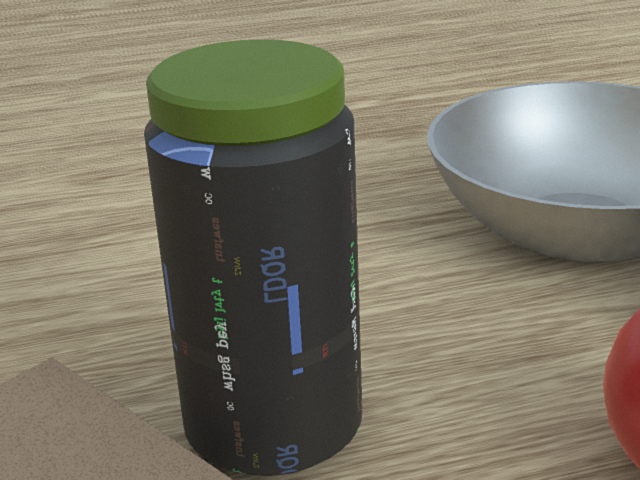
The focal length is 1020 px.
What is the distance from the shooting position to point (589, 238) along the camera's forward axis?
475 mm

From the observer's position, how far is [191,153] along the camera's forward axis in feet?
1.072

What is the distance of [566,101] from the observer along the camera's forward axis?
0.601 meters

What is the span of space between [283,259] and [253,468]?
9.0cm

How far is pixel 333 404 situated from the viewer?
1.245 feet

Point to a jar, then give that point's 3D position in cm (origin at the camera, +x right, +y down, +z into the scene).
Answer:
(259,250), at (-2.0, 0.3, 33.6)

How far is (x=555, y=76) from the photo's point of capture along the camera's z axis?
76.4 cm

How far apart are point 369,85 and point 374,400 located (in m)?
0.382

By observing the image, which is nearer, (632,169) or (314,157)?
(314,157)

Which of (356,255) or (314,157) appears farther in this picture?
(356,255)

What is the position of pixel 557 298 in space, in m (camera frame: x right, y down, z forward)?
(0.115, 0.028, 0.493)

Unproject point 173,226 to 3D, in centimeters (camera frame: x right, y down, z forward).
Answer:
(-5.0, -0.5, 34.5)

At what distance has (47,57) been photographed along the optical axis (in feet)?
2.810

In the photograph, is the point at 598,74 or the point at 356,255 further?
the point at 598,74

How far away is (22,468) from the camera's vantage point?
369 millimetres

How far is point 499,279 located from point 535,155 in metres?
0.117

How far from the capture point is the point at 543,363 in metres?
0.447

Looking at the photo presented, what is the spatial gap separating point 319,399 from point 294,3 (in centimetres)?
66.1
